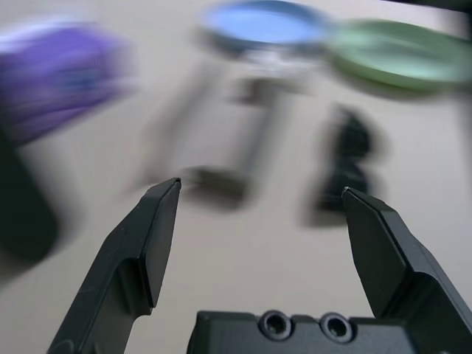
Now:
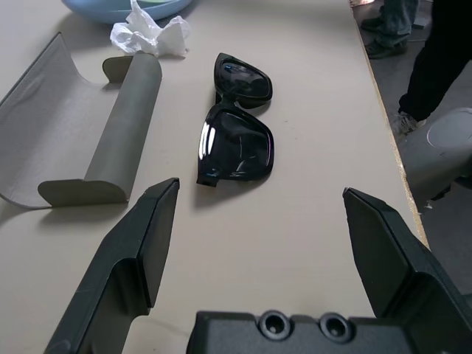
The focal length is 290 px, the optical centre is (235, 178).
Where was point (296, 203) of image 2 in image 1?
hidden
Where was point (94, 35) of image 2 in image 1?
[223, 52]
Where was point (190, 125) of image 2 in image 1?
[299, 159]
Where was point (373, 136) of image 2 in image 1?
[460, 220]
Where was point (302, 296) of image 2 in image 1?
hidden
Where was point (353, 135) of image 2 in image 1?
[441, 213]
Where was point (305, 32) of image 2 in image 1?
[412, 104]
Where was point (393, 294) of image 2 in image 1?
on the gripper
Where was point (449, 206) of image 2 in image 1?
out of view
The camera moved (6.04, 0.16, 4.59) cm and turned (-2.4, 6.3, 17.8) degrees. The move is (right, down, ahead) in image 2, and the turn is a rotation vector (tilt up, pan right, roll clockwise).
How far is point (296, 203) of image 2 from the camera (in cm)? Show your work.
In image 1: hidden, so can't triangulate
Estimated depth ≈ 19.0 cm
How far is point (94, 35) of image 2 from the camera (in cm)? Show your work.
In image 1: (223, 52)
Lens distortion: small
With the camera's turn undone = (223, 52) rotated by (2.4, -6.3, -17.8) degrees = (149, 50)
Disparity in x = 149 - 94 = 55 px
Pixels from centre = 149 - 235 = -86 px
Depth = (focal length × move right - pixels from centre × move ahead) / disparity = (290 × 6.04 - (-86) × 4.59) / 55 = (1751.6 - (-394.74)) / 55 = 2146.34 / 55 = 39.0 cm
